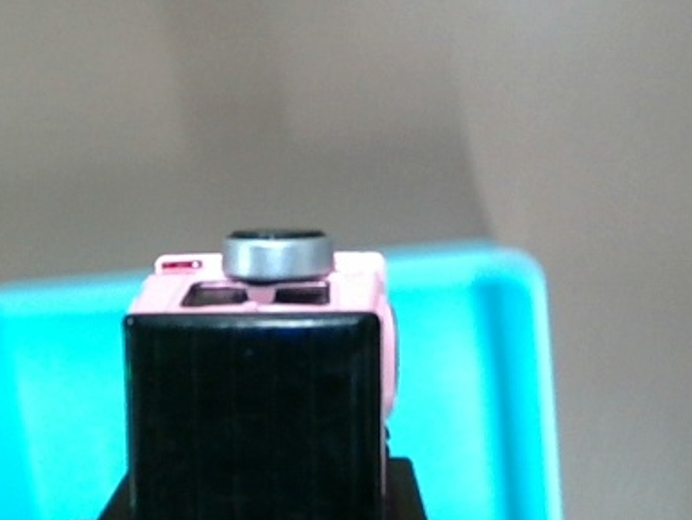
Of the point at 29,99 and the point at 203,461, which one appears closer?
the point at 203,461

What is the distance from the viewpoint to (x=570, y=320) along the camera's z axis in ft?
1.222

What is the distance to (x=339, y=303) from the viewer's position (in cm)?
11.9

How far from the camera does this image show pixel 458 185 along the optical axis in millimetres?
367

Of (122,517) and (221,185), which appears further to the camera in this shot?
(221,185)

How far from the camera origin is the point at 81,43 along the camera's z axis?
38.0 cm

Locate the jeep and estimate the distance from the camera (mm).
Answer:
[364,296], 123 mm

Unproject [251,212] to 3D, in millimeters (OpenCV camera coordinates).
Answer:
(-52, -26, 383)

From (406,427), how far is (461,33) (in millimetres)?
214

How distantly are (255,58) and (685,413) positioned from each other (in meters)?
0.297

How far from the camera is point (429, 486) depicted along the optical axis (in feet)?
1.298

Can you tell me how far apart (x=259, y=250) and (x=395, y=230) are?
9.93 inches

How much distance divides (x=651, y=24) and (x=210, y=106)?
0.754 ft

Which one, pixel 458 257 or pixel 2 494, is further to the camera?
pixel 2 494

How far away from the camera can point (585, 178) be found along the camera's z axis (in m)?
0.359

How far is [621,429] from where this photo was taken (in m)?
0.380

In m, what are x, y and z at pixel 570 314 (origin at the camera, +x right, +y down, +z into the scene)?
(0.119, 0.029, 0.372)

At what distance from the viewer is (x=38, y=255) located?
1.328 feet
